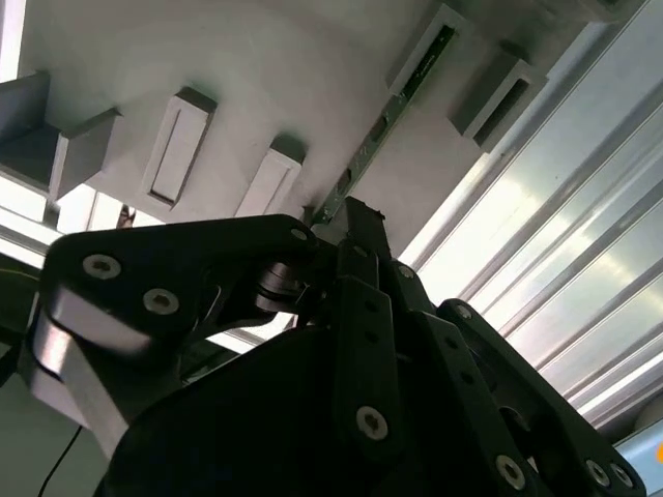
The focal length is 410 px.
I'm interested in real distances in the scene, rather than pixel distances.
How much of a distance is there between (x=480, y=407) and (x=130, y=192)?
204mm

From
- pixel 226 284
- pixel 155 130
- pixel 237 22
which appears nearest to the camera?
pixel 226 284

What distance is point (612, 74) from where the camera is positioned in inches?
7.14

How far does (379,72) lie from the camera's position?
18.0cm

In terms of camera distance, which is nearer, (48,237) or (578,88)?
(578,88)

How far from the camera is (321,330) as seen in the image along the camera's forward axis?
0.09 metres

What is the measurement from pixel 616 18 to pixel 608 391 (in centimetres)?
26.3

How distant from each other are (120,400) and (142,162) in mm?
169

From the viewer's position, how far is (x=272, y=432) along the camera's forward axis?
65 mm

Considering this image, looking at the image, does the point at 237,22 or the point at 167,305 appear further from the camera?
the point at 237,22

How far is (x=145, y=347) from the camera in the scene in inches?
2.70

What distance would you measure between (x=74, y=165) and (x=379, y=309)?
0.16 metres

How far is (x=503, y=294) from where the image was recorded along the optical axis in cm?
25.0

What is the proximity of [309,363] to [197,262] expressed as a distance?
0.03 meters

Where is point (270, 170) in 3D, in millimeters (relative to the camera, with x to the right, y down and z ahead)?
(-28, -36, 196)

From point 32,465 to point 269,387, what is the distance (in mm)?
1666

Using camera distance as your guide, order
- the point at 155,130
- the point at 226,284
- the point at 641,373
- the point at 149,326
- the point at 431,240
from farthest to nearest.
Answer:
the point at 641,373
the point at 431,240
the point at 155,130
the point at 226,284
the point at 149,326

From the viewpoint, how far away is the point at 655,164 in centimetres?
20.2

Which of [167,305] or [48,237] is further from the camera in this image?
[48,237]

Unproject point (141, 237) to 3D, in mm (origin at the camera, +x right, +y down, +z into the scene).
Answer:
(-40, -2, 86)

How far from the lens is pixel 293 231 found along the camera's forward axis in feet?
0.40

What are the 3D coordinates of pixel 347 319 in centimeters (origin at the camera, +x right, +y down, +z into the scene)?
(0.4, 1.6, 8.7)

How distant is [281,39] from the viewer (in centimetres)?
17.4
